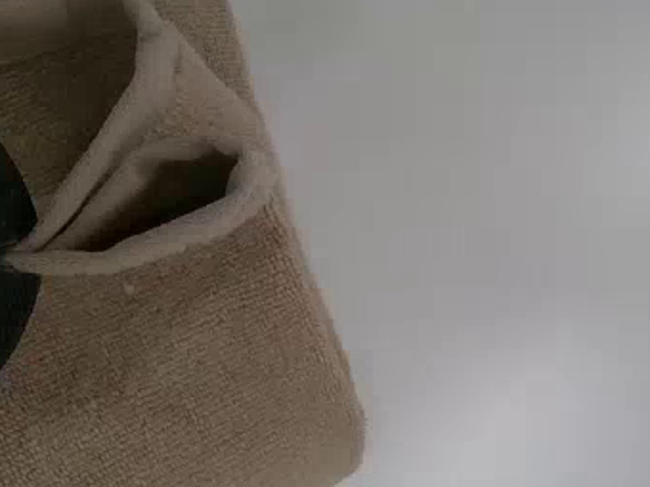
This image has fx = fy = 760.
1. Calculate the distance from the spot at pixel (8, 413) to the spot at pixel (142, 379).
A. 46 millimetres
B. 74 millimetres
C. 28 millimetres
A.
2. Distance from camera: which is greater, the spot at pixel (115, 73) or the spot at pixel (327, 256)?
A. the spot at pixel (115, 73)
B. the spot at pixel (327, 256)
B.
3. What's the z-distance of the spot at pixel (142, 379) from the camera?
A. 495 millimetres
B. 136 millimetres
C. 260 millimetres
C.
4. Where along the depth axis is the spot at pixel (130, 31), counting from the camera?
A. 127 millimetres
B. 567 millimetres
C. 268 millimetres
C.
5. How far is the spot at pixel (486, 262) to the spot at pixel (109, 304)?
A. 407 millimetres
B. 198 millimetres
B.
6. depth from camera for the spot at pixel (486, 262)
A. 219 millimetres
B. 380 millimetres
B.
